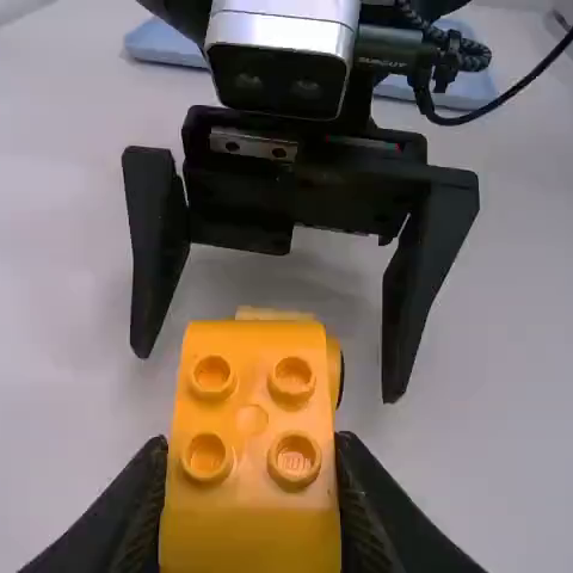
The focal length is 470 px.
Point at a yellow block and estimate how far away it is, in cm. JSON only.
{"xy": [252, 488], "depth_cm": 8.3}
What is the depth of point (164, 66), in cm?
47.0
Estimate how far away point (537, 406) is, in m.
0.213
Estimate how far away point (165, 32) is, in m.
0.529
